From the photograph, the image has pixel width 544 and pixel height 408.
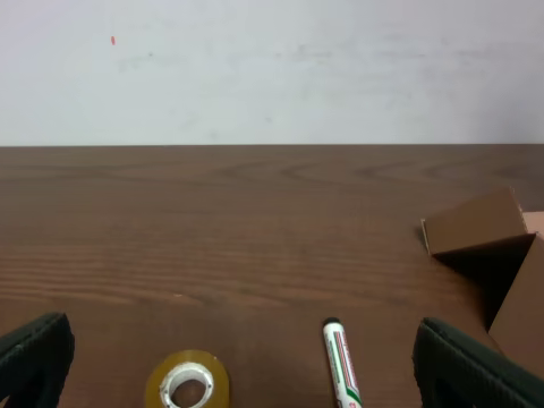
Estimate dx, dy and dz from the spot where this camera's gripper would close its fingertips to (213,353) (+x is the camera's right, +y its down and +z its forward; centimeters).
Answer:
(-3.6, 8.0, 18.3)

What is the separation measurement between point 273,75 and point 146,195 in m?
0.25

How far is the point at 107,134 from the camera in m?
0.58

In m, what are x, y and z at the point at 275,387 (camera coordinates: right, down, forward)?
(0.002, 0.128, 0.257)

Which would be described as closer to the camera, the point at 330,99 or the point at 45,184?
the point at 45,184

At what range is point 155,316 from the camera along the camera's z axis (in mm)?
304

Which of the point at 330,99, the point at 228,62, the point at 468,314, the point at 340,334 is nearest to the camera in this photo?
the point at 340,334

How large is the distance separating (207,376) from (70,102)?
49.2 centimetres

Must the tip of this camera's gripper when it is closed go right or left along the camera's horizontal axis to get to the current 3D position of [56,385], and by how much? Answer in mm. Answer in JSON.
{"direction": "left", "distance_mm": 44}

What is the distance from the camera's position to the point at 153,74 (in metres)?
0.53

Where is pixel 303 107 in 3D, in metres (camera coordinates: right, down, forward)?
(0.045, -0.147, 0.564)

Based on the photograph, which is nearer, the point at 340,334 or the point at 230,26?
the point at 340,334

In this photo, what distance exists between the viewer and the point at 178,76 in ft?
1.74

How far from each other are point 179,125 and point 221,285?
32.3 cm

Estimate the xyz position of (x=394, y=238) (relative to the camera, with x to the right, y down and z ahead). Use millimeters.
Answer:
(131, 37, 408)

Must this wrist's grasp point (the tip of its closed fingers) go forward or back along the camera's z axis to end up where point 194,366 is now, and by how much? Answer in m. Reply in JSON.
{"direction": "forward", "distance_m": 0.152}

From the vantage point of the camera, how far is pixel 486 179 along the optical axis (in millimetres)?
531

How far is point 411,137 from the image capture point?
0.60 meters

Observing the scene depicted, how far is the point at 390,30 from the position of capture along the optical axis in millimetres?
512

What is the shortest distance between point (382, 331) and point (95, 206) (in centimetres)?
35.5

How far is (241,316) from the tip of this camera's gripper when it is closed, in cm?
22.3

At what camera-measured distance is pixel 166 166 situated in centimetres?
54.3

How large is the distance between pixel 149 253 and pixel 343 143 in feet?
1.20

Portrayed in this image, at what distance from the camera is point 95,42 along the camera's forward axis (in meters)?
0.50

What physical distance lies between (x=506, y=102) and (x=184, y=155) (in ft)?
1.61

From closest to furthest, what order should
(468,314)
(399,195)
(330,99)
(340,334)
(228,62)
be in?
(340,334), (468,314), (399,195), (228,62), (330,99)

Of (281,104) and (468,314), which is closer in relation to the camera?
(468,314)
